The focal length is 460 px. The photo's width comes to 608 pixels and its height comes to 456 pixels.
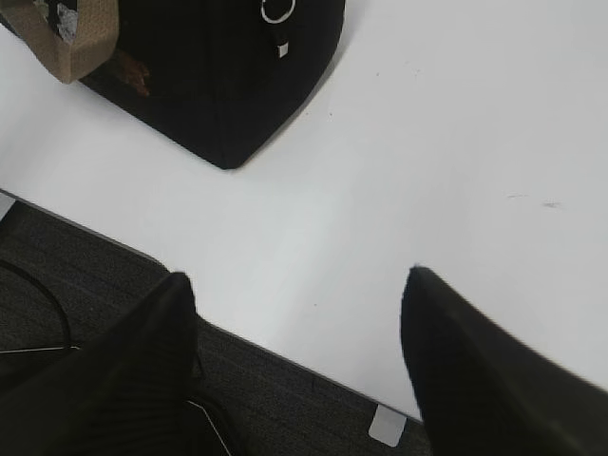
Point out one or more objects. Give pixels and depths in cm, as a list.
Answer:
- white table (456,143): 39.5 cm
- black bag (219,85): 31.9 cm

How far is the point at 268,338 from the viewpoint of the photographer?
0.331 metres

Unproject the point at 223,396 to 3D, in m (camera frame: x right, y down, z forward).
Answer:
(-0.178, 0.402, 1.013)

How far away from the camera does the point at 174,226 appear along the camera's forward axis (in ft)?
1.181

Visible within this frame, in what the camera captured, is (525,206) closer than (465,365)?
No

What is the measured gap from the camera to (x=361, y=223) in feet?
1.201

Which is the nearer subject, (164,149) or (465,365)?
(465,365)

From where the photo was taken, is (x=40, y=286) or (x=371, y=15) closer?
(x=371, y=15)

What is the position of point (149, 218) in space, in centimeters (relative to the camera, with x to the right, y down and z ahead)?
(-12.1, 0.6, 36.2)

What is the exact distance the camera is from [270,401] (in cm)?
100.9

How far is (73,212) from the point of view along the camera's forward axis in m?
0.361

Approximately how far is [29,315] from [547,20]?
1.099 metres

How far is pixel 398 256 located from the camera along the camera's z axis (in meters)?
0.357

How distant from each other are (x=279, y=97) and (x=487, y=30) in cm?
22.1

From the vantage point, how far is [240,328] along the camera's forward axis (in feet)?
1.094

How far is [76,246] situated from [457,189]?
0.975m

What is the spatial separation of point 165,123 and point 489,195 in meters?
0.266

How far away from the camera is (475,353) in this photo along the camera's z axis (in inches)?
3.17
